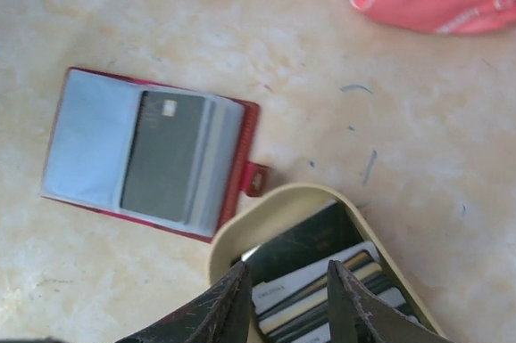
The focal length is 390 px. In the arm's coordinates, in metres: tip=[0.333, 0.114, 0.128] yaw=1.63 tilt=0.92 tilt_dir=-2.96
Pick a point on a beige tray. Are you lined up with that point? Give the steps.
Beige tray: pixel (295, 200)
Spot straight below the gripper: (316, 254)
Offset right in the picture ≈ -0.014 m
Offset up in the picture ≈ 0.034 m
Picture right, in the arm's axes = (cos(yaw), sin(yaw)) = (cos(1.63), sin(1.63)) = (-0.059, 0.998)
Picture up, in the arm's axes = (-sin(yaw), cos(yaw)) = (-0.998, -0.059)
Move = offset right × picture right + offset up × picture up = -0.014 × (-0.059, 0.998) + 0.034 × (-0.998, -0.059) = (-0.033, -0.016) m
Goal = tip + move = (0.333, 0.114) + (-0.033, -0.016) = (0.300, 0.098) m
Distance to move = √((-0.033)² + (-0.016)²) = 0.037 m
Lined up (within 0.02 m)? 0.037 ≥ 0.02, so no
